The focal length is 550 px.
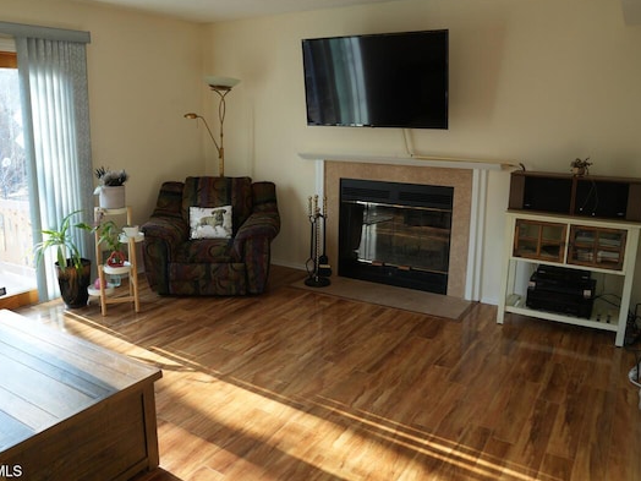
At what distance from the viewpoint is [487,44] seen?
163 inches

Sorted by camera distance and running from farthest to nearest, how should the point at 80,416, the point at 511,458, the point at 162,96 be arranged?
the point at 162,96
the point at 511,458
the point at 80,416

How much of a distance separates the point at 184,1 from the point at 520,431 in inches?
150

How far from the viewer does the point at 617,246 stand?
3.61 m

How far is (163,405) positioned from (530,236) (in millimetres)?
2652

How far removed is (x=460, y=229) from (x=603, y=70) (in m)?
1.50

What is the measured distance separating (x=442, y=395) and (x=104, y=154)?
11.2 feet

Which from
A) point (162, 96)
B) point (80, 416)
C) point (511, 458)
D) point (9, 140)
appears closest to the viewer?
point (80, 416)

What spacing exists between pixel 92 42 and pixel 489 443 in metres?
4.15

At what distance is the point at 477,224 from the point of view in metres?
4.43

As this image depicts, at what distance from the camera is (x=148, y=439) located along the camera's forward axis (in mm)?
2336

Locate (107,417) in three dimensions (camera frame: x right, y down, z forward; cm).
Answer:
(-84, 70, 215)

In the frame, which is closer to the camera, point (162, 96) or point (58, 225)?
point (58, 225)

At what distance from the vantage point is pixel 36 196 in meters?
4.16

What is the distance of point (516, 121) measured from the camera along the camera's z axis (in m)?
4.16

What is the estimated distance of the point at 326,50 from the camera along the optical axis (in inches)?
177

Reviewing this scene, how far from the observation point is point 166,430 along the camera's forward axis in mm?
2653

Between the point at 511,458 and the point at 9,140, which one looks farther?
the point at 9,140

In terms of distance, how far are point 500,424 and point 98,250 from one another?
3.02 metres

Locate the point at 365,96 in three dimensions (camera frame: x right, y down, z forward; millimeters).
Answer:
(356, -1161, 4437)

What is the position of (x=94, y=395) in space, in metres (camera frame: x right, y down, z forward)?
(-0.88, 0.60, 2.10)

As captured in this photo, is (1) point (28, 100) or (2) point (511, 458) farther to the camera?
(1) point (28, 100)

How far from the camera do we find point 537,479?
7.82ft
